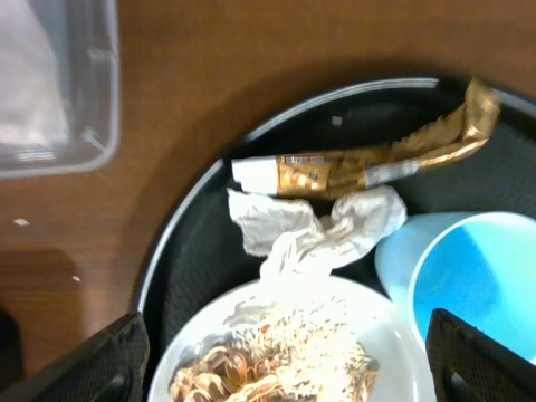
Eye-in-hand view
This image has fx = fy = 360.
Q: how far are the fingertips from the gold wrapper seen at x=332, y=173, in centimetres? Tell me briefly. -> Estimated at 12.2 centimetres.
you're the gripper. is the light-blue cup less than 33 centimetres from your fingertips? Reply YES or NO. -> YES.
